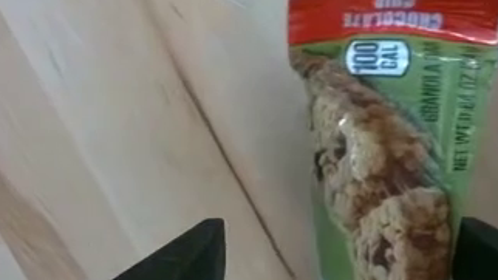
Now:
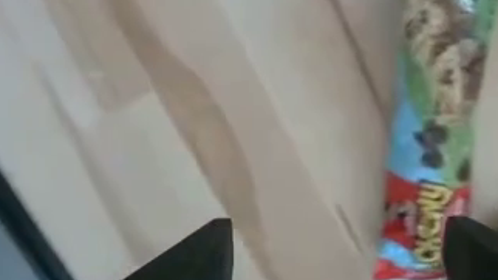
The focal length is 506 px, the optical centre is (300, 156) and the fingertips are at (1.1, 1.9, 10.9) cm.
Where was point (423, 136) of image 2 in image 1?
out of view
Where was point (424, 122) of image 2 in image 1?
out of view
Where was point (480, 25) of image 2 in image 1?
[440, 163]
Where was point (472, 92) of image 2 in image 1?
[430, 275]
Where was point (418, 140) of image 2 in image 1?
out of view
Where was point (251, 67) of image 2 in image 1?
[113, 210]
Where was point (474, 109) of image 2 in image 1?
out of view
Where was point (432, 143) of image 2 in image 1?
out of view
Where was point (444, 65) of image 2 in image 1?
[375, 232]
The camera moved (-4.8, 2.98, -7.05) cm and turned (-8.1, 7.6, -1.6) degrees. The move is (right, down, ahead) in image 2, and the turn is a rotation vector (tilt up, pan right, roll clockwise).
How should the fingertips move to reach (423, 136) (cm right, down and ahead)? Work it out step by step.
Match in image 1: out of view, so can't triangulate
Estimated depth ≈ 17.4 cm
Right of the camera = (x - centre x) × depth / focal length = (423 - 300) × 17.4 / 506 = 4.2 cm
Down from the camera = (y - centre y) × depth / focal length = (136 - 156) × 17.4 / 506 = -0.7 cm
From the fingertips = (right, down, depth) - fingertips = (4.2, -0.7, 17.4) - (1.1, 1.9, 10.9) = (3.1, -2.6, 6.5) cm
Between the fingers? no
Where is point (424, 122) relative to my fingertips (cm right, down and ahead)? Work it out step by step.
Match in image 1: out of view, so can't triangulate
Estimated depth ≈ 17.1 cm
Right of the camera = (x - centre x) × depth / focal length = (424 - 300) × 17.1 / 506 = 4.2 cm
Down from the camera = (y - centre y) × depth / focal length = (122 - 156) × 17.1 / 506 = -1.1 cm
From the fingertips = (right, down, depth) - fingertips = (4.2, -1.1, 17.1) - (1.1, 1.9, 10.9) = (3.1, -3.0, 6.2) cm
Between the fingers? no
